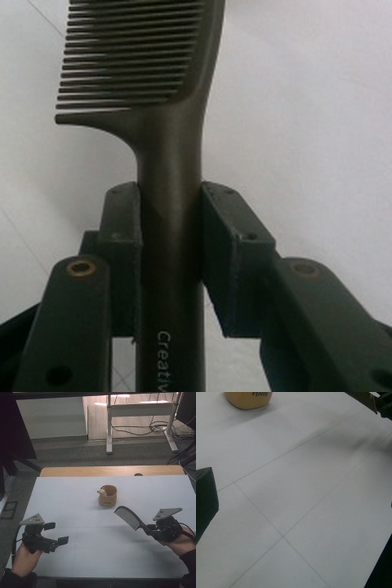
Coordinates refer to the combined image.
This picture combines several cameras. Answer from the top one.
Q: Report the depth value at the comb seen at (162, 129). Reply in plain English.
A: About 0.089 m from the camera.
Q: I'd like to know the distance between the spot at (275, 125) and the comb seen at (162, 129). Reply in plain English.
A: My estimate is 0.136 m.
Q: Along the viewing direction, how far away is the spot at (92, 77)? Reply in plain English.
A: Maybe 0.091 m.
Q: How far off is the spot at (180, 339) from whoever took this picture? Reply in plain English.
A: The spot at (180, 339) sits about 0.084 m away.
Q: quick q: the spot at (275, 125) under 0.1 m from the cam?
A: No
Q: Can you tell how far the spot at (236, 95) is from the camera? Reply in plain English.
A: Somewhere near 0.217 m.
